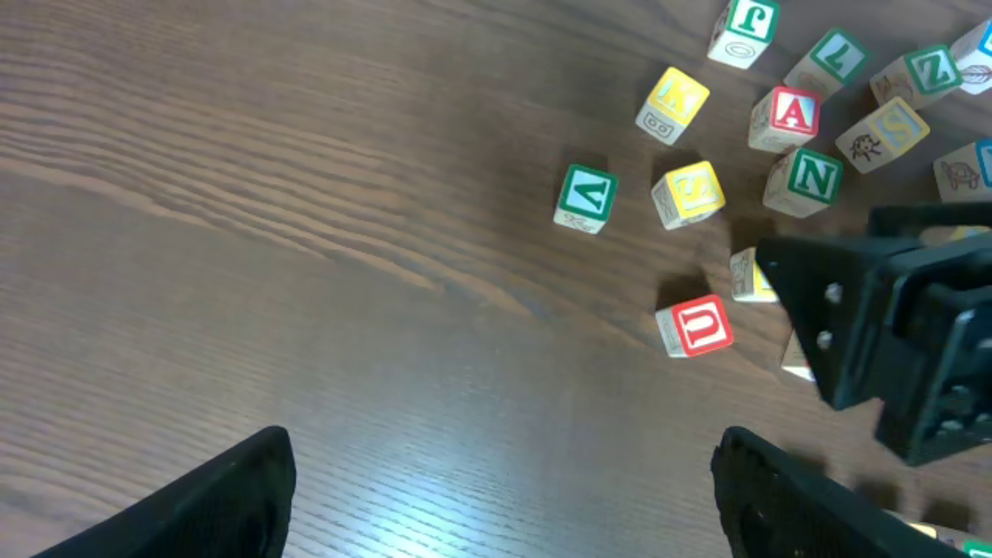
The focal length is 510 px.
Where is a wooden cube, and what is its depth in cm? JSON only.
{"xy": [687, 194], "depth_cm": 30.1}
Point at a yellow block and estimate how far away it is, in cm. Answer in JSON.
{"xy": [679, 93], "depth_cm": 31.1}
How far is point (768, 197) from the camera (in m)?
0.33
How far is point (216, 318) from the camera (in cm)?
31.9
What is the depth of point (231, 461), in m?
0.08
